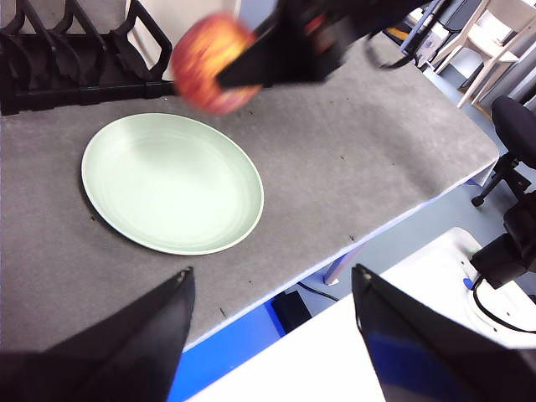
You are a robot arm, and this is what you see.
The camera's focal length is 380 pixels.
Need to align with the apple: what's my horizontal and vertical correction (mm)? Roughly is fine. left: 38 mm / up: 85 mm
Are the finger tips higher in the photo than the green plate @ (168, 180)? no
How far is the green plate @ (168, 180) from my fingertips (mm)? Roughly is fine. around 334 mm
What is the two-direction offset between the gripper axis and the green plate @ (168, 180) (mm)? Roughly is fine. left: 122 mm / down: 60 mm
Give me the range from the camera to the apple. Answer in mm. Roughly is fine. around 261 mm
